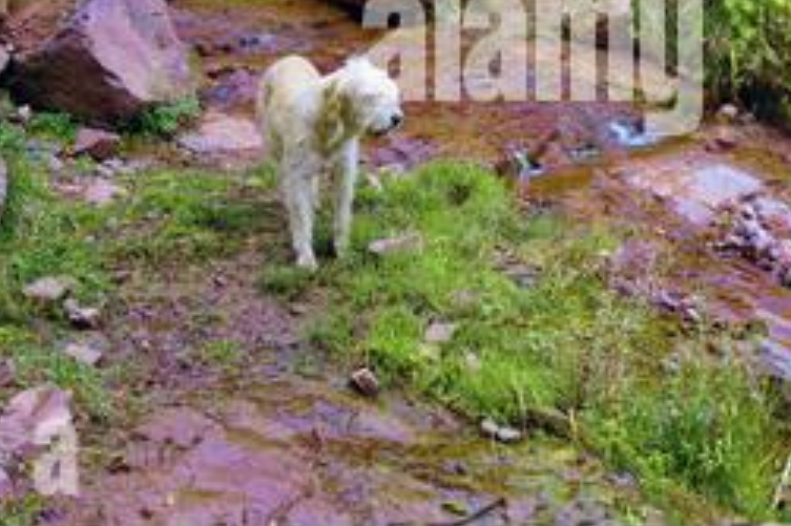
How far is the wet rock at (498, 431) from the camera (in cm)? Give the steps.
Edges: (478, 423), (522, 439)
Actual size ≈ 16.6 cm
Size in the image = √((522 − 478)² + (439 − 423)²) = 47 px
Focal length ≈ 1320 px
Distance from the camera = focal length × actual size ÷ size in the image = 1320 × 16.6 ÷ 47 = 466.2 cm
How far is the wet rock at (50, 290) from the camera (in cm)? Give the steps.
Edges: (23, 293), (72, 286)
Actual size ≈ 19.6 cm
Size in the image = √((72 − 23)² + (293 − 286)²) = 49 px
Distance from the camera = focal length × actual size ÷ size in the image = 1320 × 19.6 ÷ 49 = 528.0 cm
